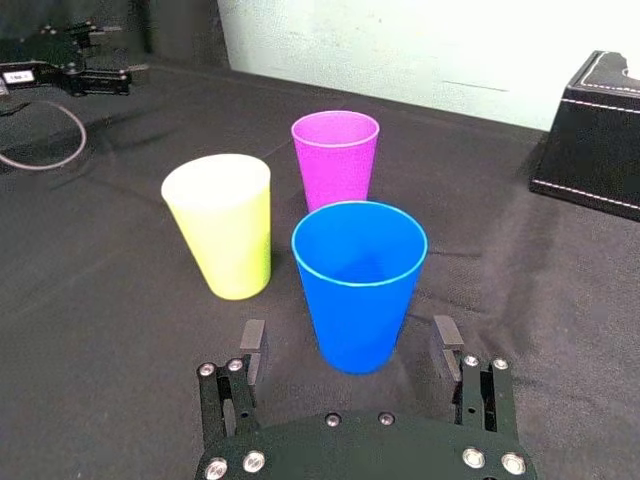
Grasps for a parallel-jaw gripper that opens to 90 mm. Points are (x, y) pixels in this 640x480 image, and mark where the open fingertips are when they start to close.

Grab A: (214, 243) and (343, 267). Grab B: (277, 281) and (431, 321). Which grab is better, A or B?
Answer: B

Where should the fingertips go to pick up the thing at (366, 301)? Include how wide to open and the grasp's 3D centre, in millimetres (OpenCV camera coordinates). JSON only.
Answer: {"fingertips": [[275, 278], [441, 285]], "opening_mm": 84, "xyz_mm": [17, 18, 200]}

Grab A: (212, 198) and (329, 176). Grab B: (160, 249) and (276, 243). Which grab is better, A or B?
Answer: B

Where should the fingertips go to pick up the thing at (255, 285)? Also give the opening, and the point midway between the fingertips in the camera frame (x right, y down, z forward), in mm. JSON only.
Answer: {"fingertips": [[157, 233], [290, 205]], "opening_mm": 84, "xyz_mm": [-61, -17, 248]}

